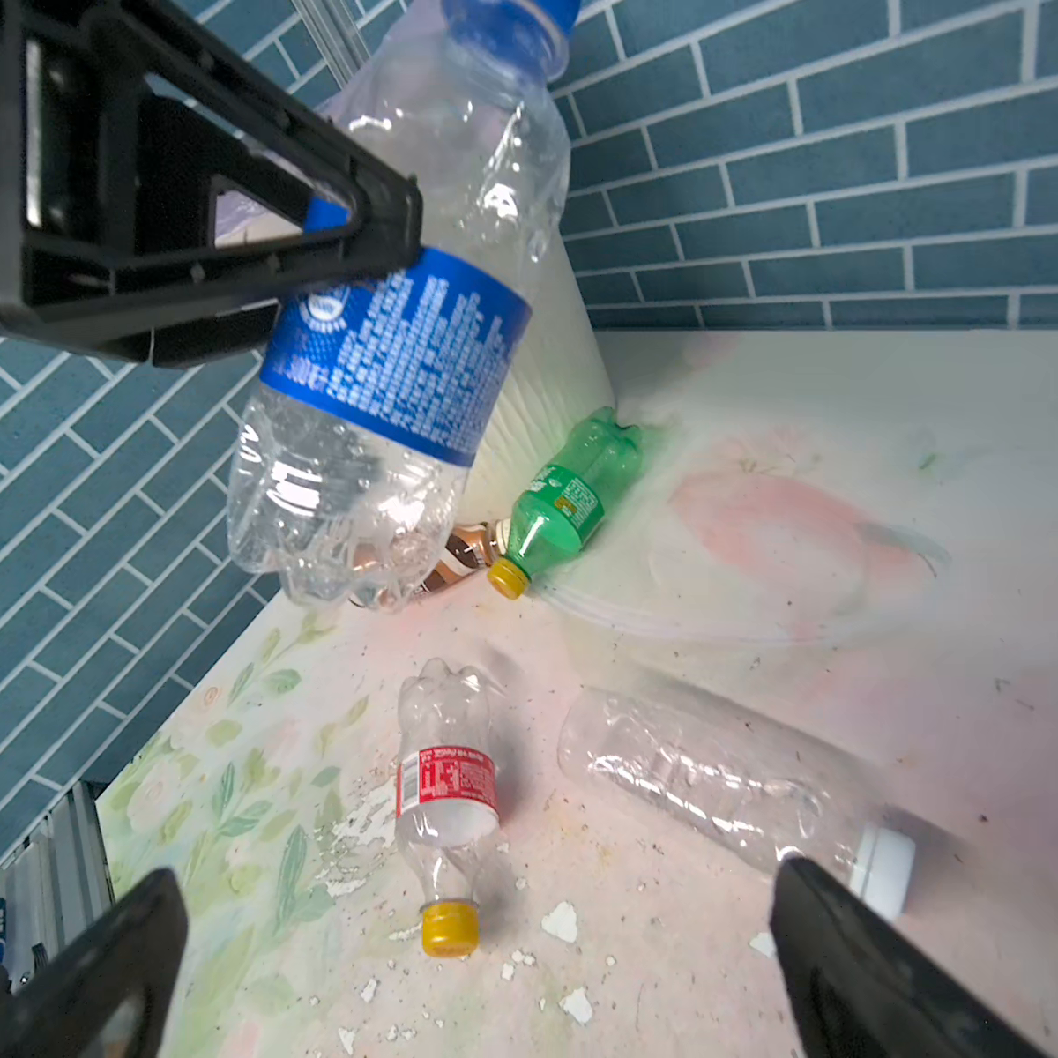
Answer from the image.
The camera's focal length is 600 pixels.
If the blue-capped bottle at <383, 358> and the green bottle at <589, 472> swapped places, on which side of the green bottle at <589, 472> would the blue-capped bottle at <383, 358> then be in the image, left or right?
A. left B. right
B. right
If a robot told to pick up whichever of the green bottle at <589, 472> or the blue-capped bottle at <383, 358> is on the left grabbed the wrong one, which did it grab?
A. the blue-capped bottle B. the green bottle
B. the green bottle
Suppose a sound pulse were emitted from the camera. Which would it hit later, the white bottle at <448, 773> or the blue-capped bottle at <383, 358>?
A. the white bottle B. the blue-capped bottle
A. the white bottle
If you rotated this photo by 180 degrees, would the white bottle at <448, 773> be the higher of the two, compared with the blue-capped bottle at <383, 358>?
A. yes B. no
A. yes
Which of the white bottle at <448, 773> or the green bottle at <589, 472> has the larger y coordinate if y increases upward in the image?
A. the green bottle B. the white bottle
A. the green bottle
